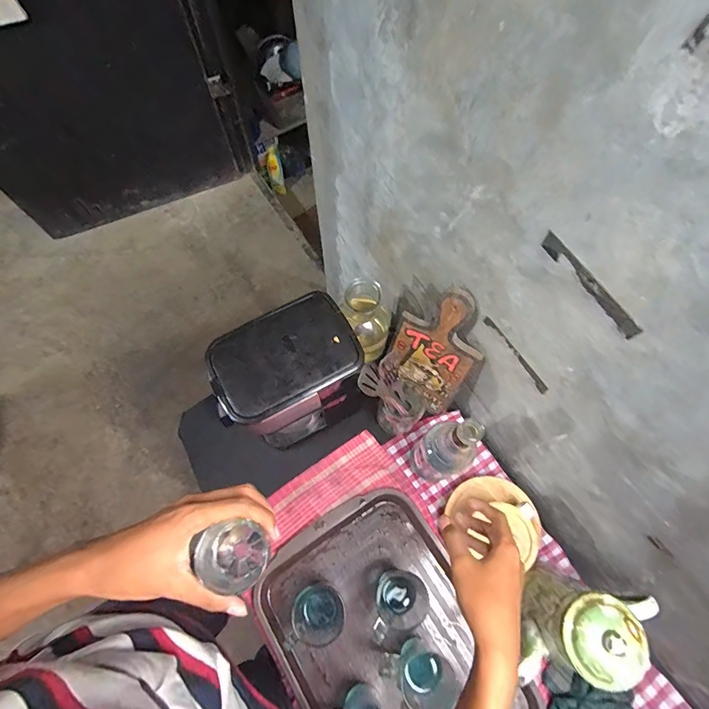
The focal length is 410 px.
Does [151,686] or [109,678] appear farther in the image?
[151,686]

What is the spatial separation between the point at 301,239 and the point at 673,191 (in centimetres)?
172.3

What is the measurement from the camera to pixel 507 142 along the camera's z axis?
379mm

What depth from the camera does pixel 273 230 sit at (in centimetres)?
179.6

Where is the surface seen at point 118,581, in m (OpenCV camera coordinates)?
(-0.177, 0.170, 0.309)

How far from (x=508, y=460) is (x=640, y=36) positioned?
2.057ft

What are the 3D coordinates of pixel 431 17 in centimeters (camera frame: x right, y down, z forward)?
(7.2, -31.3, 38.3)

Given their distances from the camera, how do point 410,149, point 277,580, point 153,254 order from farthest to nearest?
point 153,254 → point 277,580 → point 410,149

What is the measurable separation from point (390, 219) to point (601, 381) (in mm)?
400

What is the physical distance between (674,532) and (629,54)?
0.460 meters

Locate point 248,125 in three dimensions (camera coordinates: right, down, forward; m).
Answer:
(-0.534, -1.158, 2.084)

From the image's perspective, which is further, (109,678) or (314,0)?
(314,0)

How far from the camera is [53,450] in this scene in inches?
57.57

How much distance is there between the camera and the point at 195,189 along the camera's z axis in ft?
6.232

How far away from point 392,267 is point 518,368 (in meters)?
0.305

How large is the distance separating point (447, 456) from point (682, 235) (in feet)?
1.188

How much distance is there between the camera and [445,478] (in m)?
0.735

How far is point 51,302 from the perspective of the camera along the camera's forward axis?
1645 millimetres

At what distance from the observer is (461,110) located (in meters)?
0.410

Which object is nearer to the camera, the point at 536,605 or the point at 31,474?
the point at 536,605

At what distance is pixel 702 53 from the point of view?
22.8 cm

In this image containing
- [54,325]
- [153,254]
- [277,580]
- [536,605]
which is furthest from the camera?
[153,254]

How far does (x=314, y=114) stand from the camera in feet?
2.335
